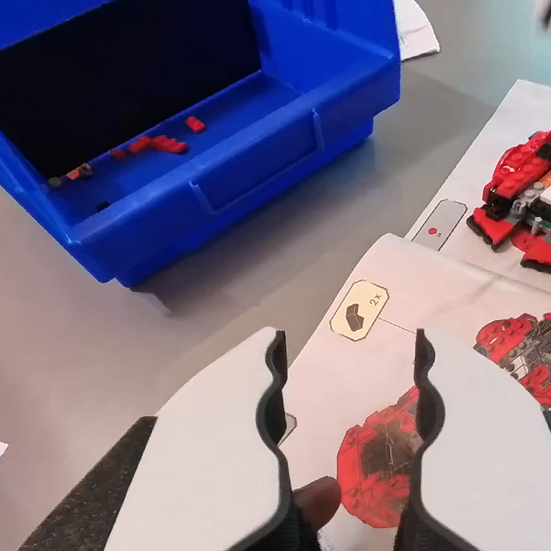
(1) Is the spot at x=265, y=181 farther from the camera than the spot at x=510, y=80?
Solution: no
(2) Under 30 centimetres from the camera, the spot at x=329, y=418?
Solution: yes
(3) Need depth of the spot at x=148, y=118 from the camera. Round it. Say it as you would aloud.
Solution: thirty-eight centimetres
(4) How far does the camera sit from the spot at x=531, y=337? Round it. Say it as you would aloud.
Solution: sixteen centimetres
(5) I'd like the distance from the camera to the spot at x=21, y=258. Round it. Say it as you would aloud.
Solution: thirty-two centimetres
(6) What's the distance to the spot at x=402, y=432 from the camera position? Round it. Say it as you would aloud.
Solution: sixteen centimetres
(7) Q: distance between the spot at x=148, y=118 and the spot at x=402, y=432? Round it. Say it as you would aloud.
Solution: thirty centimetres
